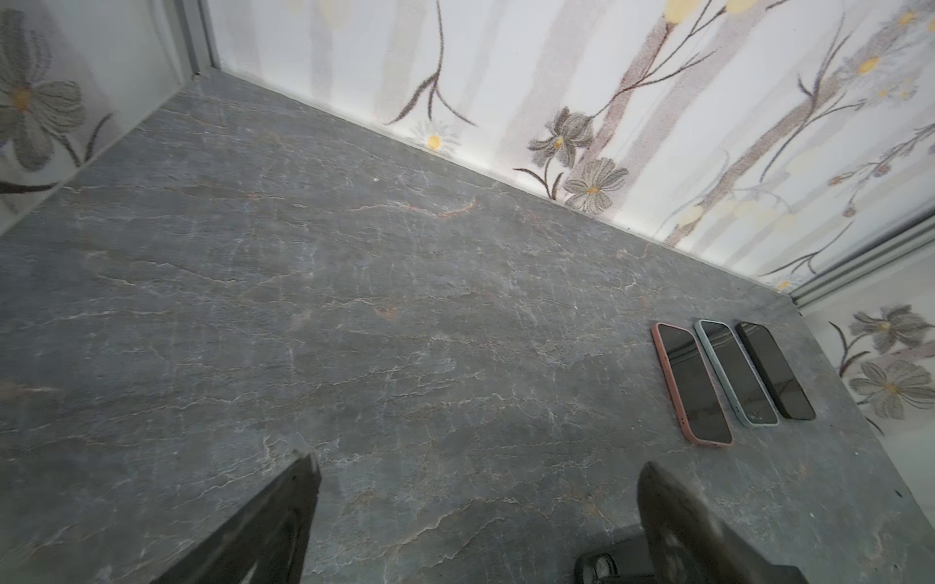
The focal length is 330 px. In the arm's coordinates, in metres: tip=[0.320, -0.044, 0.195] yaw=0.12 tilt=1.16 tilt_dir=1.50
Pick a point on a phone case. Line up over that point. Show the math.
Phone case: pixel (657, 339)
Spot straight below the gripper: (373, 525)
Gap right in the image ≈ 0.347 m
Gap up in the image ≈ 0.203 m
Image right, in the arm's axes = (cos(yaw), sin(yaw)) = (cos(0.12), sin(0.12)) = (0.993, 0.120)
Image up, in the arm's axes = (-sin(yaw), cos(yaw)) = (-0.120, 0.993)
Move = gap right × image right + gap up × image up = 0.347 × (0.993, 0.120) + 0.203 × (-0.120, 0.993) = (0.320, 0.243) m
Target = tip + move = (0.320, -0.044) + (0.320, 0.243) = (0.640, 0.199) m
Length of the move = √(0.320² + 0.243²) = 0.402 m
Lined up already (within 0.02 m)? 0.402 ≥ 0.02, so no
